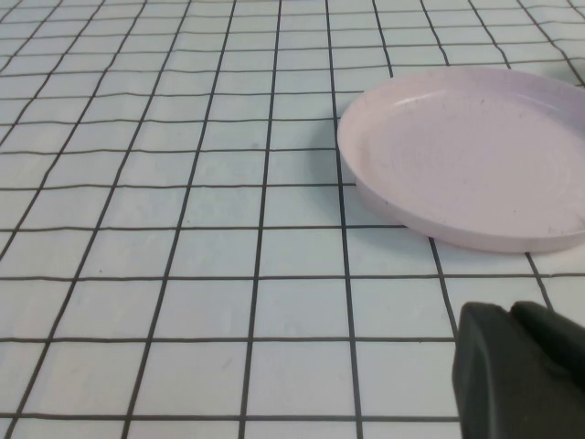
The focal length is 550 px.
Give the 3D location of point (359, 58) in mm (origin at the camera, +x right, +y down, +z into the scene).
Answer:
(61, -150, 483)

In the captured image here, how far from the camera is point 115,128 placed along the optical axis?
0.408 metres

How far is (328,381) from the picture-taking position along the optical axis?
24.6cm

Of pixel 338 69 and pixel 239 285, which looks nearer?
pixel 239 285

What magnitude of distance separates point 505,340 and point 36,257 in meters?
0.279

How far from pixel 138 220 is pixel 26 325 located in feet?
0.283

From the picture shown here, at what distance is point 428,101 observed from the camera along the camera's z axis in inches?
16.18

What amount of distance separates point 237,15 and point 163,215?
1.020 feet

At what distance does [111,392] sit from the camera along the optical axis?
0.246m

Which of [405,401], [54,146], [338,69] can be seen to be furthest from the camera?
[338,69]

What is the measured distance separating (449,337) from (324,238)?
89mm

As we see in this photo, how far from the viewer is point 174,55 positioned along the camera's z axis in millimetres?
498

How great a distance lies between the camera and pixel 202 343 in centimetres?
26.4

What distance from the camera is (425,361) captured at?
0.831 feet

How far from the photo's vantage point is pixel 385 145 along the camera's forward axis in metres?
0.375

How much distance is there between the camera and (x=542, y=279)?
288mm

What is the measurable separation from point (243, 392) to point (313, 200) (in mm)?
137

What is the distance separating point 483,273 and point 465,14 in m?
0.354

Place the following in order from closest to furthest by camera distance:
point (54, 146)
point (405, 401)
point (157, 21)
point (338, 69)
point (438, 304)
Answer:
point (405, 401)
point (438, 304)
point (54, 146)
point (338, 69)
point (157, 21)

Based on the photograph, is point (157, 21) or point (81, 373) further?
point (157, 21)

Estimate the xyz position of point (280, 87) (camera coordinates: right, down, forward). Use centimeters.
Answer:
(-0.7, -11.7, 44.9)

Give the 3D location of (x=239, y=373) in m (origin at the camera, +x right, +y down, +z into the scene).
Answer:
(-0.022, 0.064, 0.251)

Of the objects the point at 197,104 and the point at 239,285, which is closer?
the point at 239,285
